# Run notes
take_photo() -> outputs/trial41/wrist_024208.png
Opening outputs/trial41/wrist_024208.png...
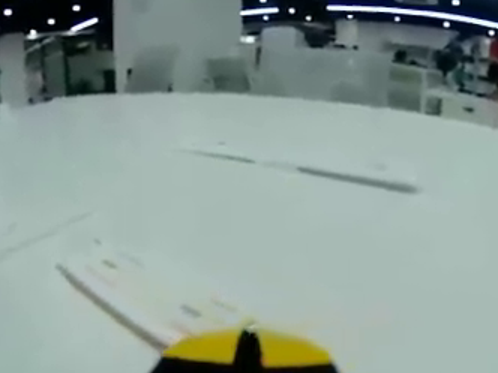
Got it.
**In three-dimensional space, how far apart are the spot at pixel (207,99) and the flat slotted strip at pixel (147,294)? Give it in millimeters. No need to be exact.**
861

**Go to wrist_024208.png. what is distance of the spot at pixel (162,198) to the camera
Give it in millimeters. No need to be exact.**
267

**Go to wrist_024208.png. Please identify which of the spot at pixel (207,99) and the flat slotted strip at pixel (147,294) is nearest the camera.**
flat slotted strip at pixel (147,294)

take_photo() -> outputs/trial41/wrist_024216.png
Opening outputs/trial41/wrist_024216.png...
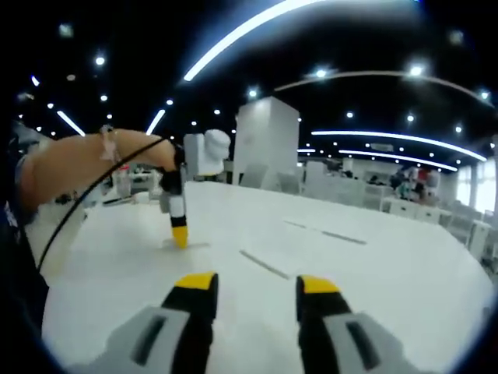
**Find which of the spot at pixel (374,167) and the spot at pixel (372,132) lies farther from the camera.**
spot at pixel (374,167)

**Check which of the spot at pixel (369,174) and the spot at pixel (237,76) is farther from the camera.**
spot at pixel (369,174)

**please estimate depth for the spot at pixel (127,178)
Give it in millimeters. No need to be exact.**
623

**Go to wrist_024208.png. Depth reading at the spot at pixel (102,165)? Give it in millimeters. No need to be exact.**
358

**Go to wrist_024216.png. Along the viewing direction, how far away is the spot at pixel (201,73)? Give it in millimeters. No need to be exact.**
2350

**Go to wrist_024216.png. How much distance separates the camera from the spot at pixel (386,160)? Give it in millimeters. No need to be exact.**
4265

